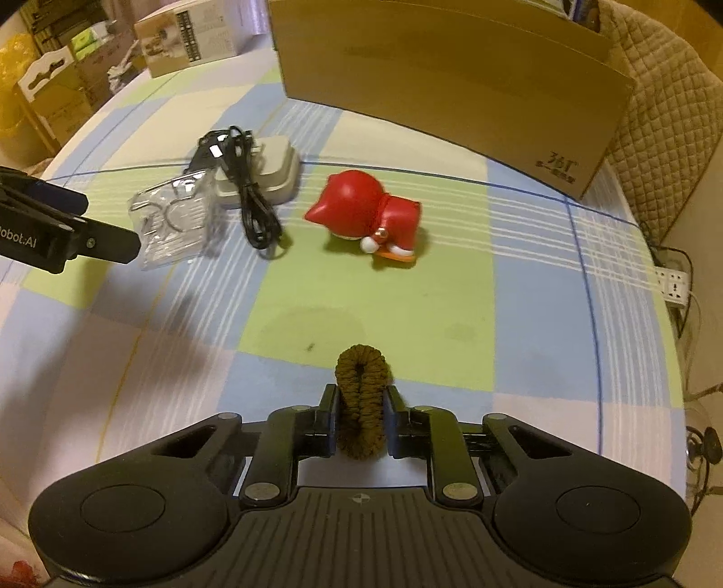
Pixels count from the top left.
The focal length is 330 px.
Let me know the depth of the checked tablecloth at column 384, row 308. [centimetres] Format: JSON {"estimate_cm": 19.7}
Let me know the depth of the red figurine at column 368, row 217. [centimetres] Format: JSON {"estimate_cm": 19.4}
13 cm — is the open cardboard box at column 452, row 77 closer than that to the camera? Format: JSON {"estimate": false}
